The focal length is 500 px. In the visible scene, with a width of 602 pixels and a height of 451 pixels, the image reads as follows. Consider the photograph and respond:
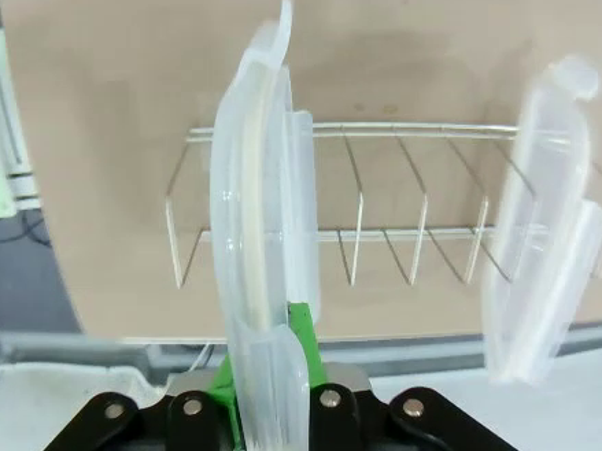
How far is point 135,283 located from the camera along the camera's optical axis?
1.408ft

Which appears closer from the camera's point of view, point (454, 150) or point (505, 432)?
point (454, 150)

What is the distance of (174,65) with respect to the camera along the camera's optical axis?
334 mm

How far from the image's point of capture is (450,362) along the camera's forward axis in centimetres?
168.8

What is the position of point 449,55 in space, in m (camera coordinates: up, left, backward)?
(0.122, -0.106, -0.333)

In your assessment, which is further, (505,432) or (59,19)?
(505,432)

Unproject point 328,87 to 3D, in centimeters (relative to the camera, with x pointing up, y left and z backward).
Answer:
(9.9, -2.0, -34.6)

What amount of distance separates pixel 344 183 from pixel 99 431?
0.31m

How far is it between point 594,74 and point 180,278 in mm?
384

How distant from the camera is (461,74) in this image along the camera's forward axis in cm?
34.0

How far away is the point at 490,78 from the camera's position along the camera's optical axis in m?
0.34

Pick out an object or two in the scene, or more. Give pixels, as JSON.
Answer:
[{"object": "clear lid", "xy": [255, 237]}, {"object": "spare lid", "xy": [543, 251]}]

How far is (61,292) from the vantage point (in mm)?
1564

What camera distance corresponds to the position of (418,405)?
0.335 feet

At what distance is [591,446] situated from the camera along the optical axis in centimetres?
135.4

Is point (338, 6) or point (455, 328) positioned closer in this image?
point (338, 6)

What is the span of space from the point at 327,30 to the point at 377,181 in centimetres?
12.2

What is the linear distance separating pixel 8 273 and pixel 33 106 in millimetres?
1453
